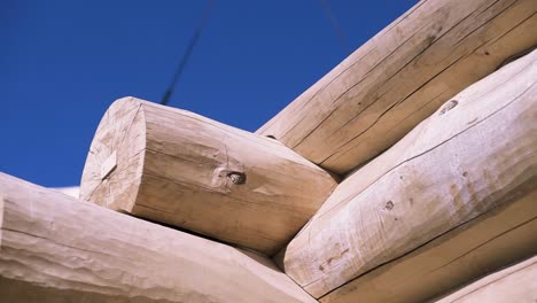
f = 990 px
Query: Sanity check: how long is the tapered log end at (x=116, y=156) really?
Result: 0.34 metres.
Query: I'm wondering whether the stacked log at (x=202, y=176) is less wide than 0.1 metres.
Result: Nope.
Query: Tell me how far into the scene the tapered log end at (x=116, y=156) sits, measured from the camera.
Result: 2.99 metres.
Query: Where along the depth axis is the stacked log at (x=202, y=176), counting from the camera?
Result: 2.93 metres.
